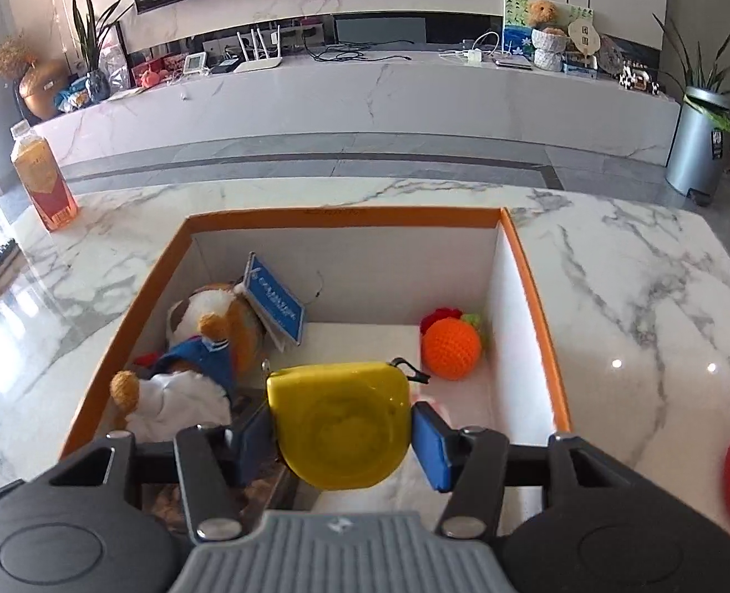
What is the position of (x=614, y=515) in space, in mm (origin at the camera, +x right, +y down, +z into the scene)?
(42, 36, 53)

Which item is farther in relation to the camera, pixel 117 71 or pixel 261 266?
pixel 117 71

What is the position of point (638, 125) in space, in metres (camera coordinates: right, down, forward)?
(1.119, -0.699, 1.319)

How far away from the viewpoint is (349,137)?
1576mm

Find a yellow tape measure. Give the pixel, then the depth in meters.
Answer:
[342,425], 0.127 meters

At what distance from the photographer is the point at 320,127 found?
159.7 centimetres

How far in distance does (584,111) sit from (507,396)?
156.5 cm

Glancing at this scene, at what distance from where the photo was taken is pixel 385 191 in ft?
1.592

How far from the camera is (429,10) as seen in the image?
1.397 meters

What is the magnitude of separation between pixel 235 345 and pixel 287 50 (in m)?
1.747

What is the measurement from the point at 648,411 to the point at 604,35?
5.801ft

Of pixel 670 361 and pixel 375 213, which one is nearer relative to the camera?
pixel 375 213

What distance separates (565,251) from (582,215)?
0.084 m

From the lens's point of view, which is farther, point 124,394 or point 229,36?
point 229,36

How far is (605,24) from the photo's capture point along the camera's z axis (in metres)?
1.250

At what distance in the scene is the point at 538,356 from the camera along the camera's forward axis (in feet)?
0.592

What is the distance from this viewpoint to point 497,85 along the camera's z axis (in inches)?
53.59

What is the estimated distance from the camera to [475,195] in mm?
471
